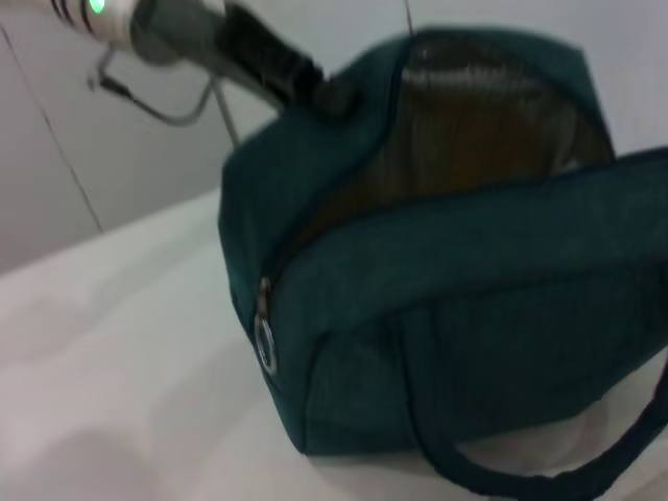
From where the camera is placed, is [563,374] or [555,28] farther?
[555,28]

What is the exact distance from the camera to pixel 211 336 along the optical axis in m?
0.53

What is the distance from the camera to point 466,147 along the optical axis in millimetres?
361

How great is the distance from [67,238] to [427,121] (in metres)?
1.32

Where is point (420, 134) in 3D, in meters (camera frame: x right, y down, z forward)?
(0.044, -0.066, 0.351)

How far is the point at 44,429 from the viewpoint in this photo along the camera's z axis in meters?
0.47

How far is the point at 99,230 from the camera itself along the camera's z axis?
4.951ft

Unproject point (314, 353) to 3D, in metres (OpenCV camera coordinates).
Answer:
(-0.012, 0.046, 0.287)

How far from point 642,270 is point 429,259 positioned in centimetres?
9.3

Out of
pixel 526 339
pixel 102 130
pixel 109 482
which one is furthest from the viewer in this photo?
pixel 102 130

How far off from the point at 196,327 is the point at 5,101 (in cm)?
102.1

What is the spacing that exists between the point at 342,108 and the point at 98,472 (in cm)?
28.9

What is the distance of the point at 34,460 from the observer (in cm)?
44.2

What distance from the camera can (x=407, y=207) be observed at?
0.28 metres

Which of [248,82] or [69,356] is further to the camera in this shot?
[69,356]

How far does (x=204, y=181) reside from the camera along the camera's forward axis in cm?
153.7

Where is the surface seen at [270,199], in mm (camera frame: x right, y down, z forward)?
(-34, -26, 306)

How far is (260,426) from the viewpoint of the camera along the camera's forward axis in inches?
16.80

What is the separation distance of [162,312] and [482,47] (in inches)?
15.02

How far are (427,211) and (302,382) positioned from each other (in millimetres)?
106

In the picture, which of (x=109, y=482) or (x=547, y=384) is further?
(x=109, y=482)

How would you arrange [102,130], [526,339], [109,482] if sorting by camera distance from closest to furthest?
[526,339] < [109,482] < [102,130]

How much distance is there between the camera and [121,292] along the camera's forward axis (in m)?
0.63
